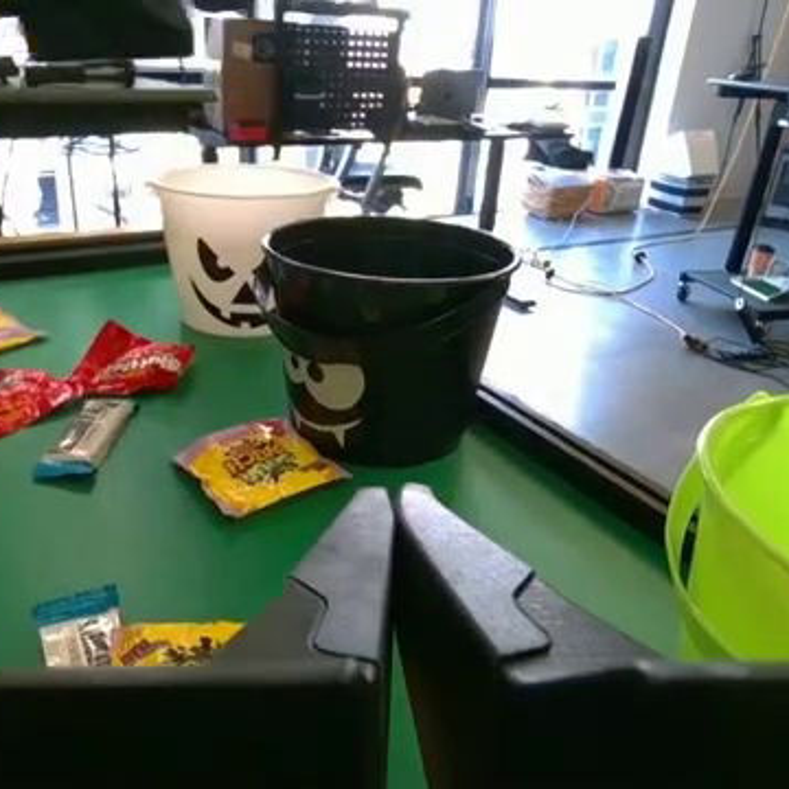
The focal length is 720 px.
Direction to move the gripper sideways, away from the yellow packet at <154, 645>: right.
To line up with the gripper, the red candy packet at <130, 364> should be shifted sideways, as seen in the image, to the right.
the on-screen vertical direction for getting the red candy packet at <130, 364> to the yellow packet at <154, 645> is down
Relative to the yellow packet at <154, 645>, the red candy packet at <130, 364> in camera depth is farther.
